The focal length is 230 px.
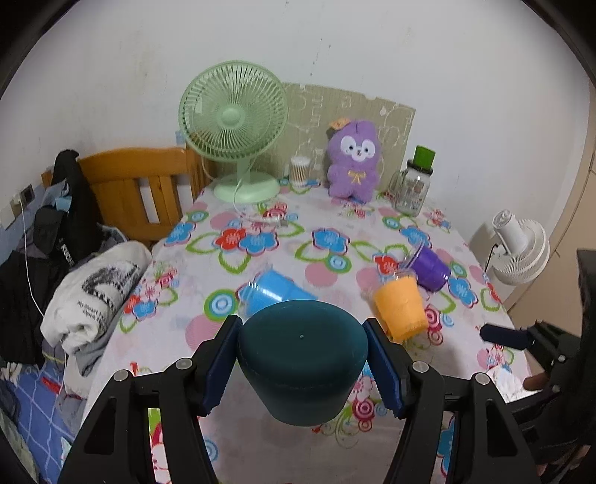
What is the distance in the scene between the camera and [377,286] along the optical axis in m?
0.361

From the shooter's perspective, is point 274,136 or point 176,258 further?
point 274,136

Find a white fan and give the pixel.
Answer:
(522, 253)

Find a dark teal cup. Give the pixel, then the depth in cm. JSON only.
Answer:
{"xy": [302, 357], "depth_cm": 8.7}

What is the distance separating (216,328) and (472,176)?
87.9 centimetres

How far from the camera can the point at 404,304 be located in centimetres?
26.8

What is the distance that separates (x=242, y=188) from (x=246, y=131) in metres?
0.175

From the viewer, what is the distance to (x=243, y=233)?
0.433 metres

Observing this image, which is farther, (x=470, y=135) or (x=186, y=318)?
(x=470, y=135)

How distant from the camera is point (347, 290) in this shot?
0.352m

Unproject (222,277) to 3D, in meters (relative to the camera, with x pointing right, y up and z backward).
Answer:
(-0.123, -0.029, -0.347)

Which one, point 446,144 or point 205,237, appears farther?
point 446,144

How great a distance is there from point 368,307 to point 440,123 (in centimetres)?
60.5

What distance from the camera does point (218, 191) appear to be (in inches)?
21.15

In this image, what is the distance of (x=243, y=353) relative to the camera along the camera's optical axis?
9.4 cm

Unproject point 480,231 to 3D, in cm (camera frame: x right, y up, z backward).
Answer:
(76.4, 12.0, -74.8)

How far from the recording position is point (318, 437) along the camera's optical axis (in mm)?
190

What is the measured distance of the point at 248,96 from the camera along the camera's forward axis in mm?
330

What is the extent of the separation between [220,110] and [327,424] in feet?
1.644
